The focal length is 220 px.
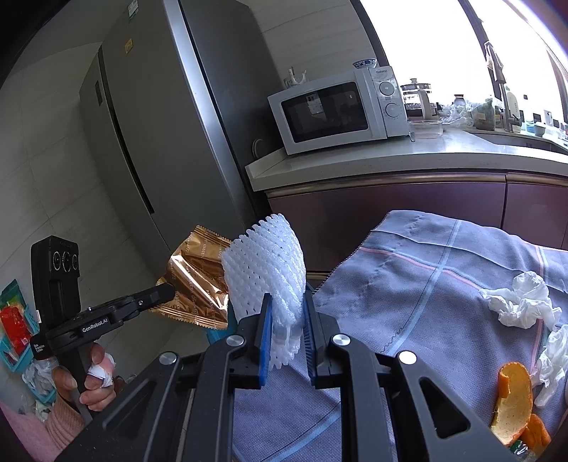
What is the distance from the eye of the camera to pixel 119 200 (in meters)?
0.95

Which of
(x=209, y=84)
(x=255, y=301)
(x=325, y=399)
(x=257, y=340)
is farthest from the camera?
(x=209, y=84)

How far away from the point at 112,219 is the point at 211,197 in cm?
94.4

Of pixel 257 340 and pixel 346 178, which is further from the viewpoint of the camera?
pixel 346 178

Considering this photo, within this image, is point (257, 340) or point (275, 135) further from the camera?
point (275, 135)

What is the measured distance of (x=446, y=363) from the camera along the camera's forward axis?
13.7 cm

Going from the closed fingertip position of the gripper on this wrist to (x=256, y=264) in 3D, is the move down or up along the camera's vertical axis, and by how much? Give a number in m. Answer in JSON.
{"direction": "up", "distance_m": 0.025}

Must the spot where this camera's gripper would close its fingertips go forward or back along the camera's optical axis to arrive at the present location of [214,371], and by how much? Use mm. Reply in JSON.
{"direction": "back", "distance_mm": 70}

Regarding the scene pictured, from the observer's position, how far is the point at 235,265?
0.15 metres

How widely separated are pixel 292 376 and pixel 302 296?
11.8 centimetres

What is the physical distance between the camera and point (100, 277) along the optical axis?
97.1cm

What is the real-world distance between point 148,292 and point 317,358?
18.9 cm

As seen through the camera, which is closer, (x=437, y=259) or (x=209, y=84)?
(x=437, y=259)

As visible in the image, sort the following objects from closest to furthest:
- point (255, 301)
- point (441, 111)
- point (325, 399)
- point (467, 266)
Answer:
point (255, 301) → point (325, 399) → point (467, 266) → point (441, 111)

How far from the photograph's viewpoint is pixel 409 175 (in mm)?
453

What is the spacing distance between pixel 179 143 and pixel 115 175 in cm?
61.9

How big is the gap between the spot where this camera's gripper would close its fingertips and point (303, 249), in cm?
60.7

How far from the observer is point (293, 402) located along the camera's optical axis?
0.16m

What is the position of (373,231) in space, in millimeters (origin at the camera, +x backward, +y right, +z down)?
(-341, 145, -24)

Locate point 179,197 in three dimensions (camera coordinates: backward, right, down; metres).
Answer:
(-0.706, -0.383, -0.176)

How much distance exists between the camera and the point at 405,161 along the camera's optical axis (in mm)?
436

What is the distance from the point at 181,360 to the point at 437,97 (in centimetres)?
125.0

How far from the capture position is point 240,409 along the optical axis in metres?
0.17

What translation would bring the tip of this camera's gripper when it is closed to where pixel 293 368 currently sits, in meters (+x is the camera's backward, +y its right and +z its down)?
(-0.063, 0.007, 0.084)

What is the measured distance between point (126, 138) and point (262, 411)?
1.01m

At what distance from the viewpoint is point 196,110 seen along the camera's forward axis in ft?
1.56

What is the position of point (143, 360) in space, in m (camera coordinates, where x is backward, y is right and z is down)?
(-1.179, -1.032, 0.827)
